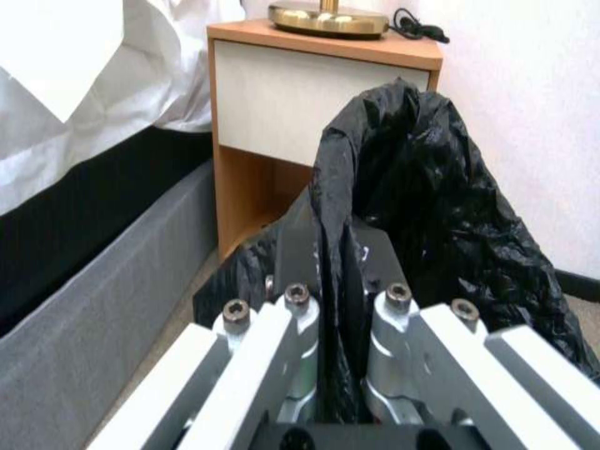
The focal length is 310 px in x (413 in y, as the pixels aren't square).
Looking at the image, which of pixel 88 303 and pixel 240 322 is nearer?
pixel 240 322

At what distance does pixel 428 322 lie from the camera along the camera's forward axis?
0.079 meters

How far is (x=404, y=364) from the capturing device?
0.091 meters

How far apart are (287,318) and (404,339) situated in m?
0.035

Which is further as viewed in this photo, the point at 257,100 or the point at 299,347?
the point at 257,100

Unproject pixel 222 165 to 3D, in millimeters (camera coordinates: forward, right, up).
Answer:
(643, -161, 91)

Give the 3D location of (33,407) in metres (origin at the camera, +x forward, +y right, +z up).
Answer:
(0.373, -0.325, -0.169)

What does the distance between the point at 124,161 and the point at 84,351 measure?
225 millimetres

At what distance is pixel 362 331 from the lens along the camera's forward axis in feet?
0.325

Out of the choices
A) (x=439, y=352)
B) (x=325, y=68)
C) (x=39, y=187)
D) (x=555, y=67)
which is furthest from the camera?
(x=555, y=67)

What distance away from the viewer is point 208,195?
2.480ft

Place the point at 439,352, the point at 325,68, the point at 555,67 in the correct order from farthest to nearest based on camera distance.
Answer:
the point at 555,67 > the point at 325,68 > the point at 439,352

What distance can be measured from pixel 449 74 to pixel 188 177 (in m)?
0.602

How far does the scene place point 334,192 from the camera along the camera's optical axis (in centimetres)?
13.0

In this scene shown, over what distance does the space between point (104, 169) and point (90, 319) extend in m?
0.168

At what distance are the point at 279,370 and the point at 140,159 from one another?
21.68 inches

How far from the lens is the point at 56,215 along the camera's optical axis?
39.6 cm

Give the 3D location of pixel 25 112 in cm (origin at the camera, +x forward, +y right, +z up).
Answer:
(30.0, -26.8, 8.2)

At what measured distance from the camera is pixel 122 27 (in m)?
0.295

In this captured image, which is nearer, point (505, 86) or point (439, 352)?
point (439, 352)

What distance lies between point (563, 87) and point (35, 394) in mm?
959

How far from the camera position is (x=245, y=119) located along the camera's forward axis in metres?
0.489

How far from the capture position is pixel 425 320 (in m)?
0.079
